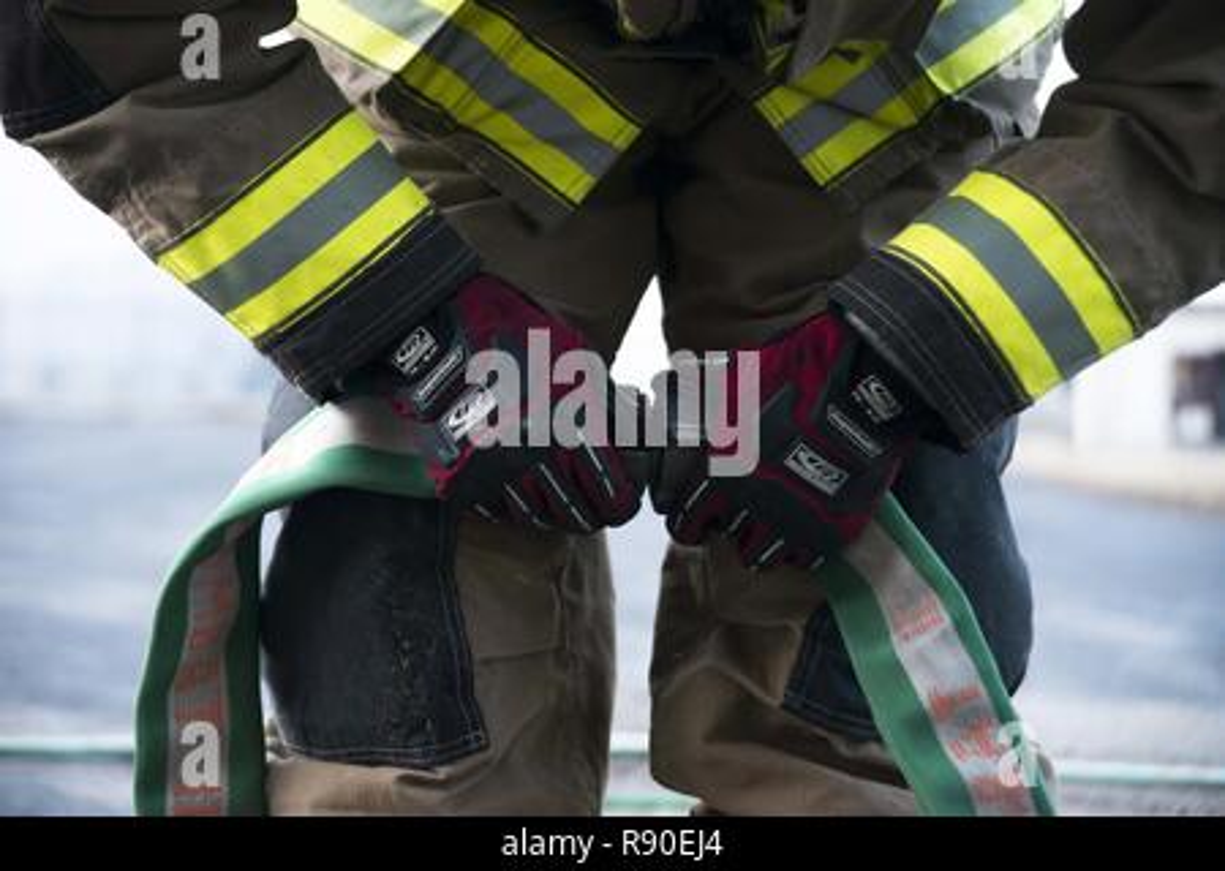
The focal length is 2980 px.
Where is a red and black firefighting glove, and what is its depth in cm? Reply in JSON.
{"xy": [798, 450], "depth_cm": 179.7}
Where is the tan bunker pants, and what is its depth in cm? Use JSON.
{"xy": [532, 611], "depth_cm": 194.2}
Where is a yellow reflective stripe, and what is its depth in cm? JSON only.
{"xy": [270, 200], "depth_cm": 177.9}
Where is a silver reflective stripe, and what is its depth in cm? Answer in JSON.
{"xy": [300, 232], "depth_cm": 177.8}
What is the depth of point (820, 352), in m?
1.795
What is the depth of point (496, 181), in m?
1.911
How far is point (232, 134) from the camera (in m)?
1.782
